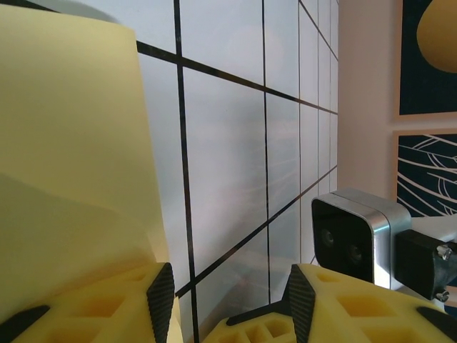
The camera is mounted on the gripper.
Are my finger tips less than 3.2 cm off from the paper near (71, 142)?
No

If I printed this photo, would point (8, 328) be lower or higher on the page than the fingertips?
Lower

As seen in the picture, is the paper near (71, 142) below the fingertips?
No

